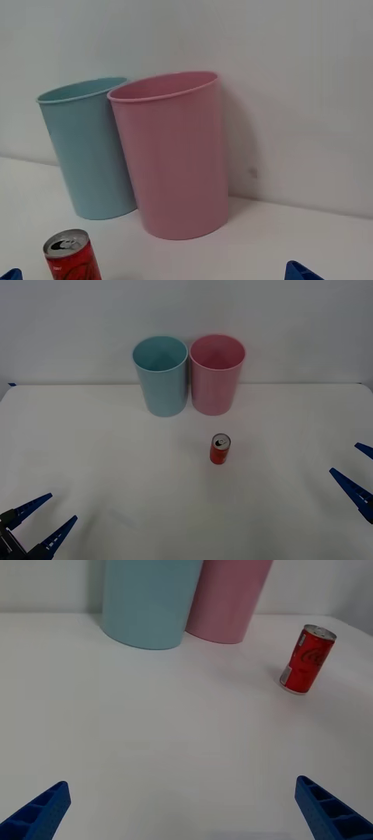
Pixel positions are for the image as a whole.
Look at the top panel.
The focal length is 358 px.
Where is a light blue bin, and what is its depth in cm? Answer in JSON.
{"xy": [90, 148], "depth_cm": 58.5}
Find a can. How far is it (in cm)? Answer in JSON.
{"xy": [77, 275], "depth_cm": 39.2}
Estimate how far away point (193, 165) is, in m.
0.494
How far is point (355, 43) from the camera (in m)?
0.433
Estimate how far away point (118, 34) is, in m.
0.631
